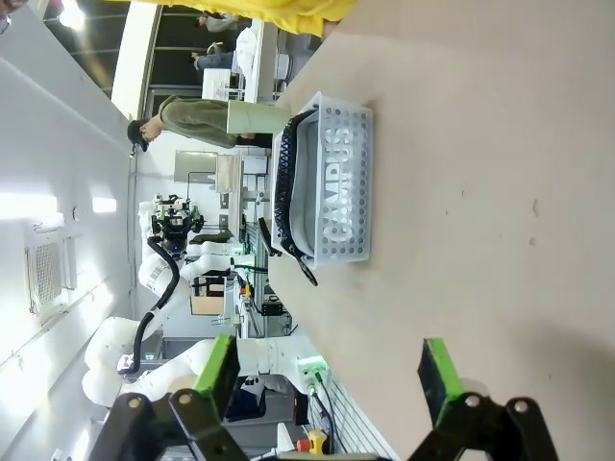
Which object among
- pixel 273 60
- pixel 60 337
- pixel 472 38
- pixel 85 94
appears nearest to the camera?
pixel 472 38

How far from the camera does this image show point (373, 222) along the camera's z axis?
1.404ft

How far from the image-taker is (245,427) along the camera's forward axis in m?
2.655

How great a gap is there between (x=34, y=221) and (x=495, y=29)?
2.903 metres

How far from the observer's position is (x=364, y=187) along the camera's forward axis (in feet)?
1.410

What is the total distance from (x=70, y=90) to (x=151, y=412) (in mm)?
3464

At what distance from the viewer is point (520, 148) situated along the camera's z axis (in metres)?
0.205

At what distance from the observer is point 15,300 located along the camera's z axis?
69.61 inches

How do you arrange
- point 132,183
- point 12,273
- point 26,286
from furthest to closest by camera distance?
1. point 132,183
2. point 26,286
3. point 12,273

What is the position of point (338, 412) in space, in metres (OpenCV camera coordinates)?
(0.080, 0.465, 0.839)

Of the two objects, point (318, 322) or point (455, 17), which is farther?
point (318, 322)

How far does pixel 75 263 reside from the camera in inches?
107.56

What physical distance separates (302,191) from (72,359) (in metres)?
3.250

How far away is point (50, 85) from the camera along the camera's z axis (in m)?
2.072

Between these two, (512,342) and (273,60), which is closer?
(512,342)

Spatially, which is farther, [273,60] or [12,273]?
[12,273]

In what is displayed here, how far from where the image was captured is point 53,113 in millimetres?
2221

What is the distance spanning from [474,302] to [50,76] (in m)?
3.140

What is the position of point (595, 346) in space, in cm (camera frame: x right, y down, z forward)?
(16.3, 6.2, 14.1)

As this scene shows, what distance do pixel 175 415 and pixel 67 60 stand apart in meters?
3.410

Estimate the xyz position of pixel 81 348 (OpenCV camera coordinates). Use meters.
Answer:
(-2.250, 1.099, 2.802)

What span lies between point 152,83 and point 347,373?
5.211 metres

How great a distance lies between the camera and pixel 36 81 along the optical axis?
1844 millimetres
